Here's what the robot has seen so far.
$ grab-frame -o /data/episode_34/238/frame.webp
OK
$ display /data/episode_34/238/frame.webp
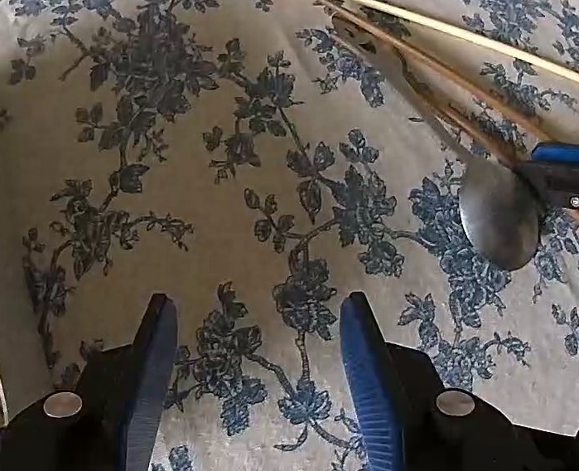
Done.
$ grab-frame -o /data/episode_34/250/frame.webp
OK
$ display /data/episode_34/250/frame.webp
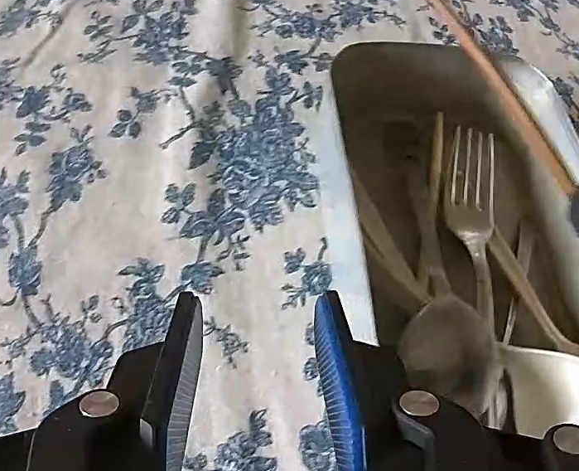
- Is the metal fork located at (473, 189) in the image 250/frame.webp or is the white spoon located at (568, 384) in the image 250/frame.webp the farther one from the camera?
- The metal fork
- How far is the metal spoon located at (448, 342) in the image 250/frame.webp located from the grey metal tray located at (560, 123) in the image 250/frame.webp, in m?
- 0.123 metres
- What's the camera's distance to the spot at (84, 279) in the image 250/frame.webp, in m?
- 0.213 metres
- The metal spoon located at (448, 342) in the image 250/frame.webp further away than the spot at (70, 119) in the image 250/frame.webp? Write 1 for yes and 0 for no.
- 0
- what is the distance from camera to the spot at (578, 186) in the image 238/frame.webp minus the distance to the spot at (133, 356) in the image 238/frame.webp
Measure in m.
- 0.096 metres
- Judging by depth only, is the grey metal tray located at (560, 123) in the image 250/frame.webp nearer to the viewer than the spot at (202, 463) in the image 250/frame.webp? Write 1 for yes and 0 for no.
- 0
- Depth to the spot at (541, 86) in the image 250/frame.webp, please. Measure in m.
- 0.232 metres
